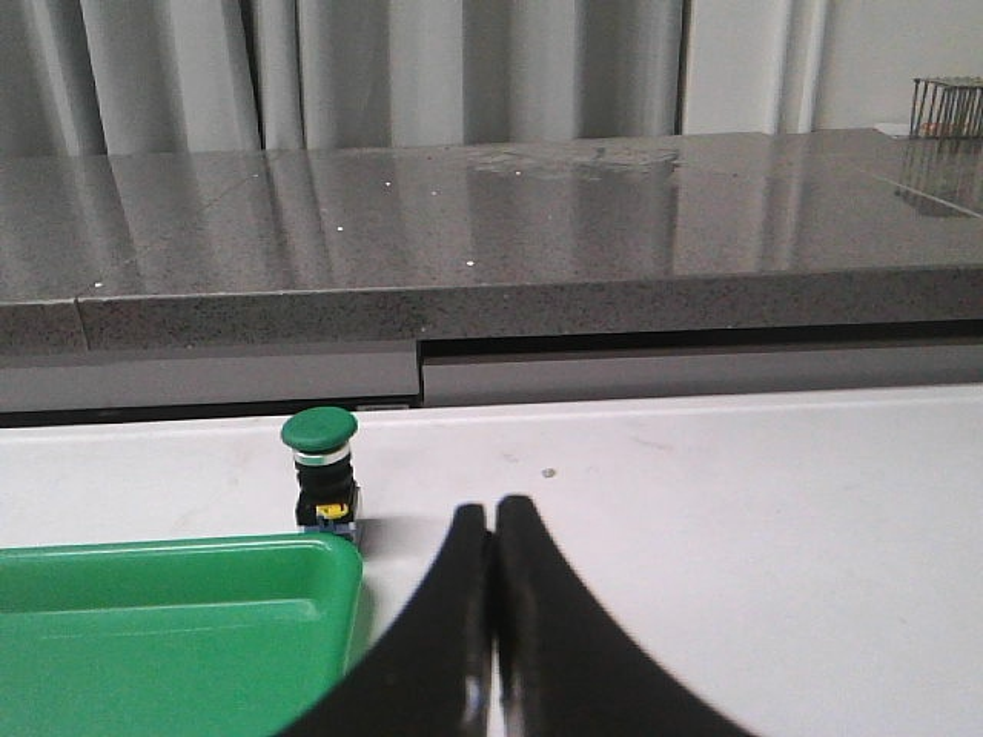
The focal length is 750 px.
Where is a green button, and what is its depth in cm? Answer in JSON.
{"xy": [318, 429], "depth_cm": 38.5}
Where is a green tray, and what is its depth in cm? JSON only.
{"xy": [195, 637], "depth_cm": 36.2}
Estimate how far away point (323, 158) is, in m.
1.017
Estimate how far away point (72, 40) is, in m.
1.046
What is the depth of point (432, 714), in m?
0.063
